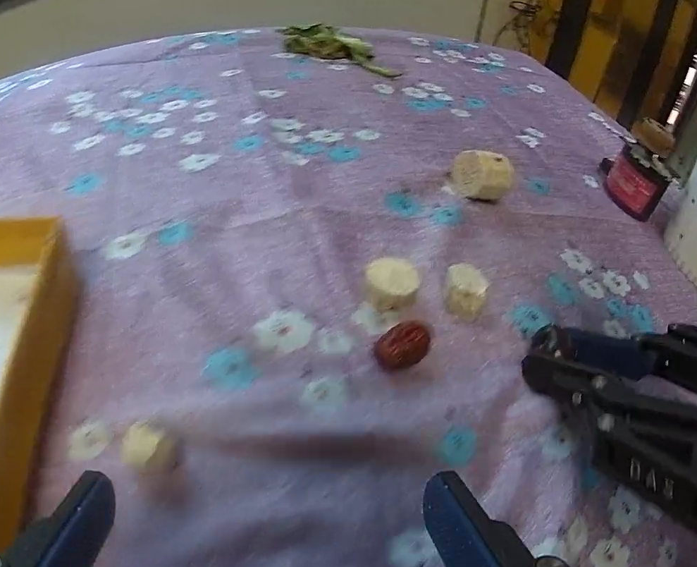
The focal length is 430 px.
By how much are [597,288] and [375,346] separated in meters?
0.177

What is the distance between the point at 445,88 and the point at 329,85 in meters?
0.135

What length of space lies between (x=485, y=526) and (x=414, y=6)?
1.396 meters

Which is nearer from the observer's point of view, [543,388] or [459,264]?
[543,388]

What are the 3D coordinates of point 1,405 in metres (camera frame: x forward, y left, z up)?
(0.113, 0.123, -0.039)

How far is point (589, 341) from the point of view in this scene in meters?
0.193

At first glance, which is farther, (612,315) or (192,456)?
(612,315)

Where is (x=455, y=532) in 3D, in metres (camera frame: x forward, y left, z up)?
(0.087, -0.027, -0.056)

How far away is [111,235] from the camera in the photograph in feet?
0.750

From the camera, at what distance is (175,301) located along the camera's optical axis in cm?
20.1

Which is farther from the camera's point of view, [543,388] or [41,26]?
[41,26]

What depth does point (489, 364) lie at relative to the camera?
0.203 meters

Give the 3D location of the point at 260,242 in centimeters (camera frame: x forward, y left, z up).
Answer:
(23.4, 4.8, 2.3)

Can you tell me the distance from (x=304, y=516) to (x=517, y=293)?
6.73 inches

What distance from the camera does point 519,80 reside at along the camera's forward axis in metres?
0.527

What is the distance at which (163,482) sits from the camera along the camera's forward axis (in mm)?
144

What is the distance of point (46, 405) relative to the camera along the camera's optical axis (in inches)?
6.04

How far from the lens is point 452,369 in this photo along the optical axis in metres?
0.198

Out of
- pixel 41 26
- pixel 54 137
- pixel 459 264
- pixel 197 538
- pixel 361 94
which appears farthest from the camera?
pixel 41 26

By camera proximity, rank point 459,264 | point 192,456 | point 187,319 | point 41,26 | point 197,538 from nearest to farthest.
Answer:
1. point 197,538
2. point 192,456
3. point 187,319
4. point 459,264
5. point 41,26

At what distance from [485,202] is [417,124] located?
0.367ft

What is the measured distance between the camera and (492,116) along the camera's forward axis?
1.361 feet

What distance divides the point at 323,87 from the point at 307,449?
34.7cm
